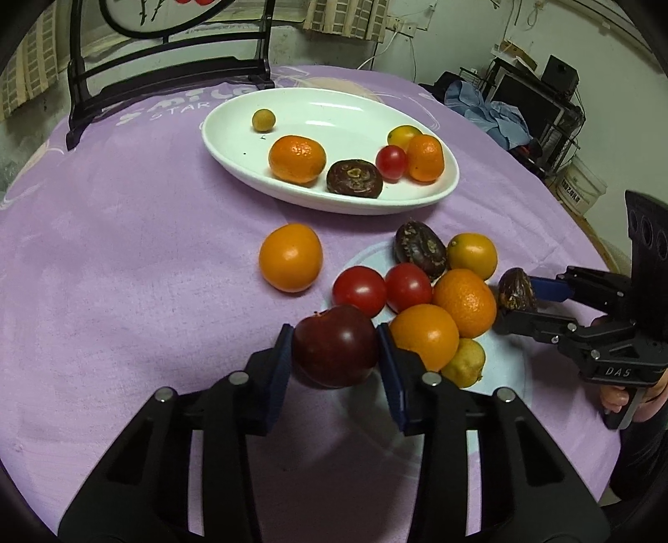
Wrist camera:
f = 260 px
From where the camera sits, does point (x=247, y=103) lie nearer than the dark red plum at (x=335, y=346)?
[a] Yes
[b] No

[b]

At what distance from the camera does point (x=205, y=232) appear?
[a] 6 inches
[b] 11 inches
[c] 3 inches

[a]

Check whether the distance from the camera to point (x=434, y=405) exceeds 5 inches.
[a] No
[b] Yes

[a]

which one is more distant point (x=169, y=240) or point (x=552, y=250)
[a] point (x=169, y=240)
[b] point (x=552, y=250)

[b]

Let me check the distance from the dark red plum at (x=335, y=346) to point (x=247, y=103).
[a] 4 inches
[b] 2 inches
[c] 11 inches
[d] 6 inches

[c]

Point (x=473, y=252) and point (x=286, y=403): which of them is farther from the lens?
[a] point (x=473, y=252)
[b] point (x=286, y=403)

[a]

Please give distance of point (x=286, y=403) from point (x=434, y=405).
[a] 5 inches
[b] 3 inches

[b]

